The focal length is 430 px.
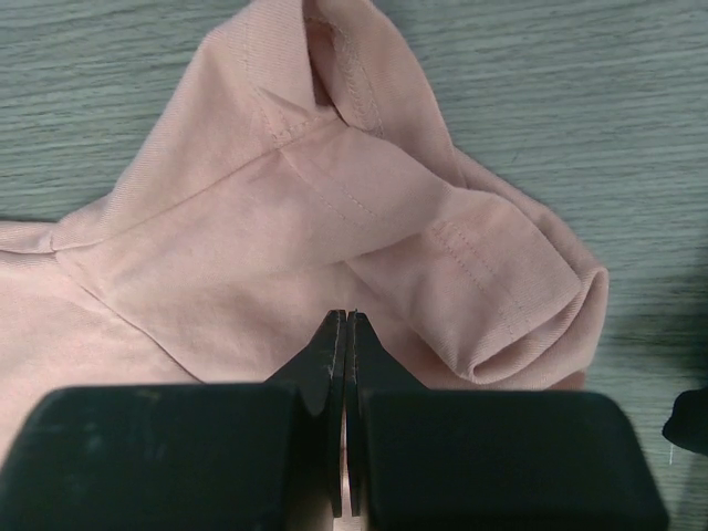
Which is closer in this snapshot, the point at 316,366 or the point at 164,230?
the point at 316,366

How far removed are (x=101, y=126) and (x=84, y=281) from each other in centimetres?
5.8

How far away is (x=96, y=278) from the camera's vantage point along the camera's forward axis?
162mm

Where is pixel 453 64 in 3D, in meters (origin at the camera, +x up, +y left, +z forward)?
(0.063, -0.030, 0.134)

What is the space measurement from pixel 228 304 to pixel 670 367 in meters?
0.16

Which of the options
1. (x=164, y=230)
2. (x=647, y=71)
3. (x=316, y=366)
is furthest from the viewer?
(x=164, y=230)

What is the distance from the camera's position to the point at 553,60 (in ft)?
0.43

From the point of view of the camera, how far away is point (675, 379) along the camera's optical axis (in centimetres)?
15.1

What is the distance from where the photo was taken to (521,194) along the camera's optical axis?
0.14m

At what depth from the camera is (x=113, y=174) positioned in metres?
0.16

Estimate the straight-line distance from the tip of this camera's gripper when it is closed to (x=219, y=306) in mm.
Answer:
49

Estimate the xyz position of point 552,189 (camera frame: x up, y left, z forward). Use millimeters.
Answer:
(24, -64, 140)

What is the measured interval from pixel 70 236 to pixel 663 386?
220 millimetres

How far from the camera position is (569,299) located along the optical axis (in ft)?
0.43

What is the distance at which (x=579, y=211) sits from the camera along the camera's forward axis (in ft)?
0.46

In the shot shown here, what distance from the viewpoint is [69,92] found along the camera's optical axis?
15.5 centimetres

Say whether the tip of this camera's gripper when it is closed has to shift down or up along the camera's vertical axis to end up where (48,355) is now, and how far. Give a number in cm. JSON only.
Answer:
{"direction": "down", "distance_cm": 2.0}

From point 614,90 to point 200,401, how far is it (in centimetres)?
14.7

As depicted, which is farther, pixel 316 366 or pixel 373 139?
pixel 373 139

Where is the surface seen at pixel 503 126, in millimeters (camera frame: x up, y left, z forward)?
(44, -47, 137)

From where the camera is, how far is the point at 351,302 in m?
0.15

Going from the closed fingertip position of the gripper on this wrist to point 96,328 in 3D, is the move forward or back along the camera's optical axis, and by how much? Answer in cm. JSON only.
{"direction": "forward", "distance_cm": 2.2}

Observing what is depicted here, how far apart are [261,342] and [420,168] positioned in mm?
85

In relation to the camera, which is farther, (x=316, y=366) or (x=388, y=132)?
(x=388, y=132)

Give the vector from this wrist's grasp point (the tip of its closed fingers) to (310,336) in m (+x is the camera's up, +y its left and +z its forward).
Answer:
(-0.008, 0.014, 0.009)

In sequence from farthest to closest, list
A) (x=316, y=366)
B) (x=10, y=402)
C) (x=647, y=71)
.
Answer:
(x=10, y=402)
(x=647, y=71)
(x=316, y=366)

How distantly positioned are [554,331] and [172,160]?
0.13 meters
